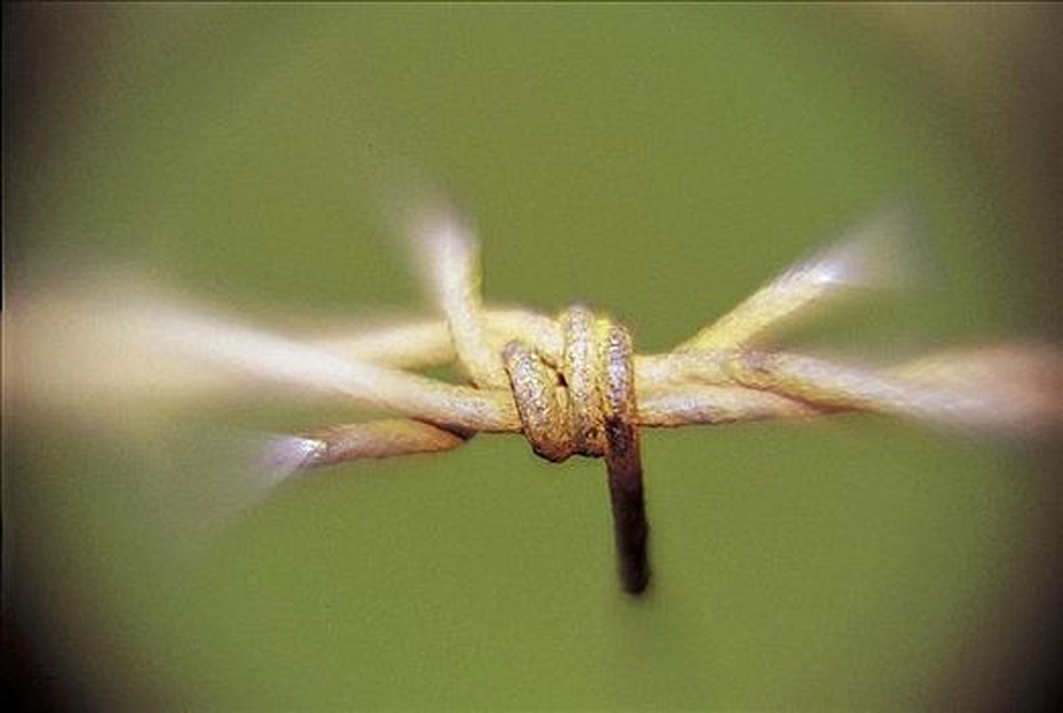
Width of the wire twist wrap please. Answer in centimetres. 0.8 cm
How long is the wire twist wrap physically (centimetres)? 2.1 cm
